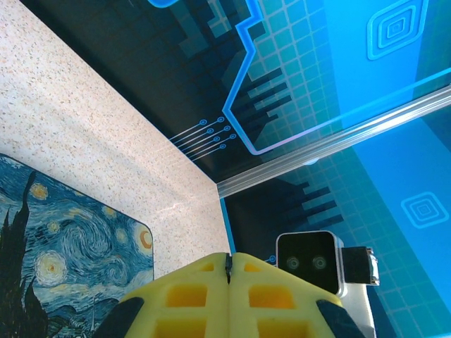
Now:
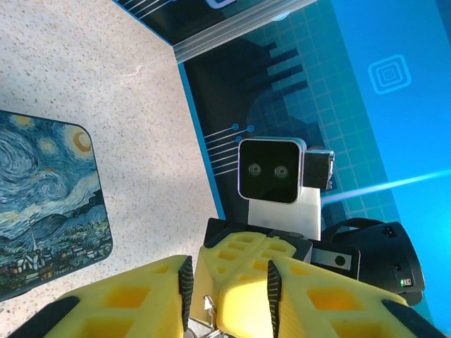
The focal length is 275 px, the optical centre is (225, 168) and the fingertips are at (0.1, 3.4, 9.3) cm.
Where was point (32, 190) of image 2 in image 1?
[103, 270]
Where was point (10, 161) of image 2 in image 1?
[94, 241]
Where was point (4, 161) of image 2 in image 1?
[90, 240]
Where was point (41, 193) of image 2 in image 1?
[108, 275]
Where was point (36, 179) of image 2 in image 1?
[108, 261]
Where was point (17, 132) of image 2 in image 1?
[104, 219]
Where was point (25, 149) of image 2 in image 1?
[105, 234]
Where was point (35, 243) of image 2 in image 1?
[93, 323]
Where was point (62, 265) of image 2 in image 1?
out of view
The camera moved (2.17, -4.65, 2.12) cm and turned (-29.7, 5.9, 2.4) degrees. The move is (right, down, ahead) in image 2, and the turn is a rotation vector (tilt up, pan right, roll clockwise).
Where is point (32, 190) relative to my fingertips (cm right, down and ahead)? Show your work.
Match in image 1: (103, 270)
Lens distortion: small
Corrected for the turn = (103, 270) rotated by (29.7, -5.9, -2.4) degrees = (77, 130)
Shift in y = 130 - 190 = -60 px
Pixels from centre = 130 - 168 = -38 px
Depth = (focal length * move down - pixels from centre * move ahead) / shift = (275 * (-4.65) - (-38) * 2.12) / (-60) = (-1278.75 - (-80.56)) / (-60) = -1198.19 / (-60) = 20.0 cm
Right of the camera ≈ -14.2 cm
Down from the camera ≈ 1.6 cm
Offset = (right, down, depth) - fingertips = (-14.2, 1.6, 20.0) - (0.1, 3.4, 9.3) = (-14.3, -1.8, 10.7) cm
Between the fingers? no
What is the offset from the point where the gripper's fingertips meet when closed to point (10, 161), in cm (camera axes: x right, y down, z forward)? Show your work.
Match in image 1: (94, 241)
Lens distortion: small
Corrected for the turn = (94, 241) rotated by (29.7, -5.9, -2.4) degrees = (58, 102)
Shift in y = 102 - 161 = -59 px
Pixels from centre = 102 - 168 = -66 px
Depth = (focal length * move down - pixels from centre * move ahead) / shift = (275 * (-4.65) - (-66) * 2.12) / (-59) = (-1278.75 - (-139.92)) / (-59) = -1138.83 / (-59) = 19.3 cm
Right of the camera ≈ -15.3 cm
Down from the camera ≈ -0.5 cm
Offset = (right, down, depth) - fingertips = (-15.3, -0.5, 19.3) - (0.1, 3.4, 9.3) = (-15.4, -3.9, 10.0) cm
Between the fingers? no
